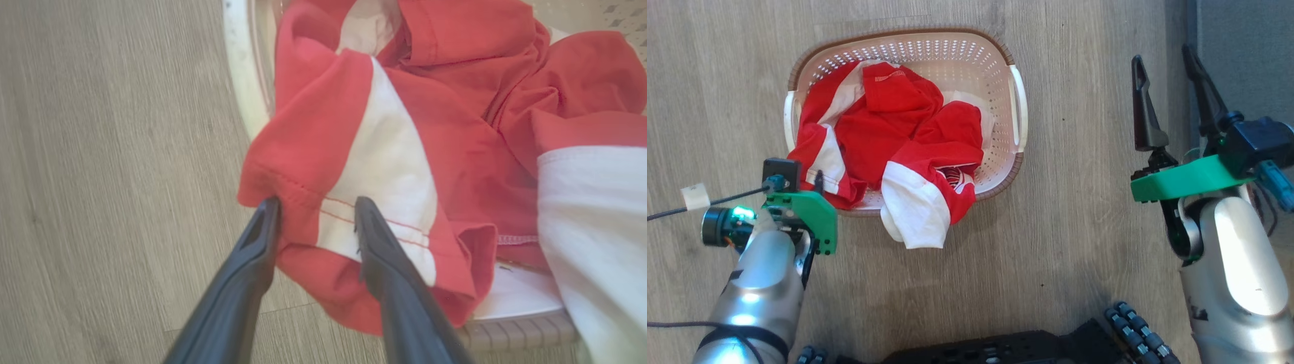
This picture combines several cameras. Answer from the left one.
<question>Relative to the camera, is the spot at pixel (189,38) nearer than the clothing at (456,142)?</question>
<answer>No</answer>
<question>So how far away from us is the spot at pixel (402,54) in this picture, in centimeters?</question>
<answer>19.6cm</answer>
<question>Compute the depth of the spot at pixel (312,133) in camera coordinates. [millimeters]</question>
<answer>97mm</answer>
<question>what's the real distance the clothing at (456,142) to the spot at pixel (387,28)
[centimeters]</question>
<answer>9.0cm</answer>
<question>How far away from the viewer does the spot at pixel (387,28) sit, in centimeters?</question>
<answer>19.3cm</answer>
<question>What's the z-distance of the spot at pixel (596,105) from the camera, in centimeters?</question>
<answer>19.4cm</answer>
